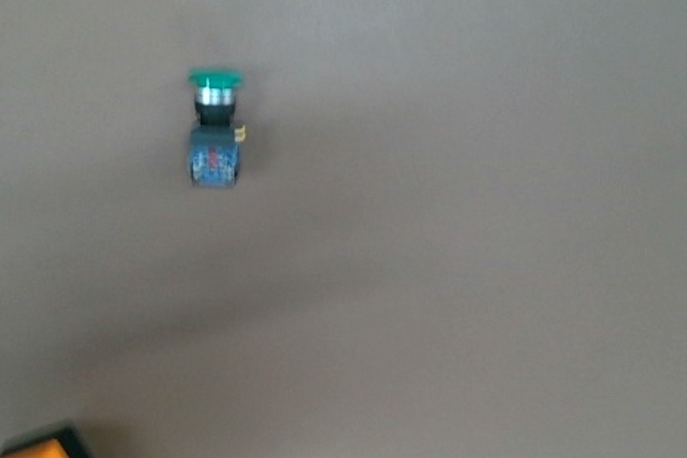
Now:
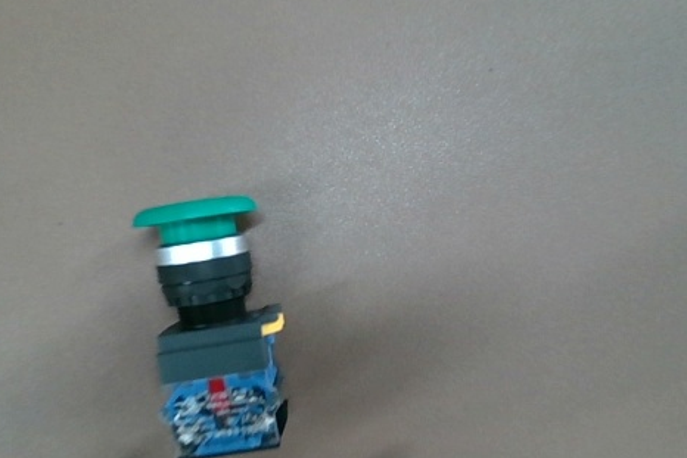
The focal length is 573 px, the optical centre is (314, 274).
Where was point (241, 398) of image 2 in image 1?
[229, 163]
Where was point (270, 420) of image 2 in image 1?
[239, 175]
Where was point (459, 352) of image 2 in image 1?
[329, 166]
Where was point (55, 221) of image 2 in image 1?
[154, 63]
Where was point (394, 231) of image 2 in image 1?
[312, 104]
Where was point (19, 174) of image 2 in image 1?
[140, 35]
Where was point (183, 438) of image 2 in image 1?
[202, 175]
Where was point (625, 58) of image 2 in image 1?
[439, 44]
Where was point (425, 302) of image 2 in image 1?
[319, 140]
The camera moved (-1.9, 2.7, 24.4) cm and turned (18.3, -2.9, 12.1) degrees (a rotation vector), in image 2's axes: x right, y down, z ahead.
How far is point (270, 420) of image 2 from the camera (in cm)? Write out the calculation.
In image 1: (239, 175)
Lens distortion: small
With the camera's turn undone = (239, 175) rotated by (-18.3, 2.9, -12.1) degrees = (269, 373)
Parallax in y = 373 - 420 = -47 px
Pixels from centre = 373 - 274 = 99 px
Depth = (focal length * move down - pixels from centre * move ahead) / parallax = (573 * 2.7 - 99 * 24.4) / (-47) = (1547.1 - 2415.6) / (-47) = -868.5 / (-47) = 18.5 cm
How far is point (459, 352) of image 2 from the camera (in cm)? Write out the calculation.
In image 1: (329, 166)
Lens distortion: small
With the camera's turn undone = (329, 166) rotated by (-18.3, 2.9, -12.1) degrees = (354, 346)
Parallax in x = 354 - 459 = -105 px
Pixels from centre = 354 - 314 = 40 px
Depth = (focal length * move right - pixels from centre * move ahead) / parallax = (573 * (-1.9) - 40 * 24.4) / (-105) = (-1088.7 - 976) / (-105) = -2064.7 / (-105) = 19.7 cm
